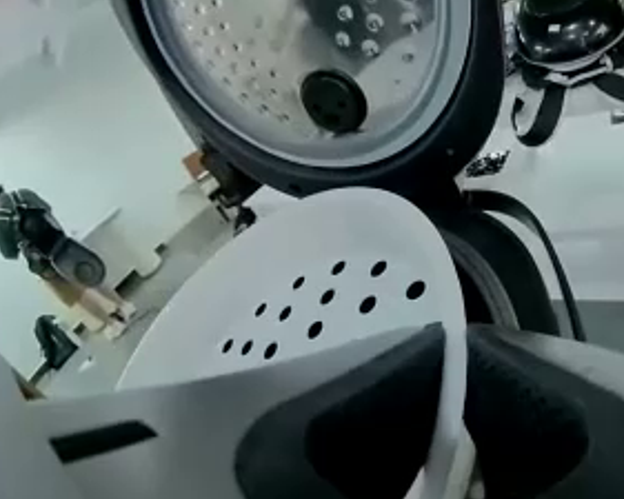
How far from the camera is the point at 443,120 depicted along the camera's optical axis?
0.17 meters

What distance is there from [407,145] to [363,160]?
3.7cm

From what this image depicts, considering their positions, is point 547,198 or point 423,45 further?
point 547,198

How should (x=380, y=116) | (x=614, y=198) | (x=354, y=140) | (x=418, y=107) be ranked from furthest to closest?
(x=614, y=198)
(x=354, y=140)
(x=380, y=116)
(x=418, y=107)

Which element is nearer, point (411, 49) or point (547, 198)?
point (411, 49)

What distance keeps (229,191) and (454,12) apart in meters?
4.28

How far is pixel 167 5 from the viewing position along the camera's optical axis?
193 mm

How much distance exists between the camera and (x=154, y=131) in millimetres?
4262

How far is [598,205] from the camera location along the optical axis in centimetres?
75.1

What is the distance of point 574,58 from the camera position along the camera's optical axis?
484 mm

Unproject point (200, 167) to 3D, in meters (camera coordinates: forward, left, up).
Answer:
(4.510, 1.468, 0.996)

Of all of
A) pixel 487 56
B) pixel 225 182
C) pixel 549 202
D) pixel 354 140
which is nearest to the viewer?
pixel 487 56

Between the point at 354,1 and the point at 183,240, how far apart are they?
185.41 inches

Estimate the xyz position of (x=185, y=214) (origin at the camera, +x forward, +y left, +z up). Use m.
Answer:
(4.625, 1.651, 0.411)

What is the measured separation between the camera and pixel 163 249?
447.0cm

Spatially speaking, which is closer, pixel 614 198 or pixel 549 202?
pixel 614 198

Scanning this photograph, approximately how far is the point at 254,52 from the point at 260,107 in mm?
58

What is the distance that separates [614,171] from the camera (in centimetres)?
77.0

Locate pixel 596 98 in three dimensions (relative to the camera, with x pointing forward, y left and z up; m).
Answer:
(0.458, -0.555, 0.291)

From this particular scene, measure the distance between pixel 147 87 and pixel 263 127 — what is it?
4.76 m

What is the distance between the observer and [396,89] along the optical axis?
0.18 meters

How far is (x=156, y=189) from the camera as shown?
4.37 meters

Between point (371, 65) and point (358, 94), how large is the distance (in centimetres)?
2.6
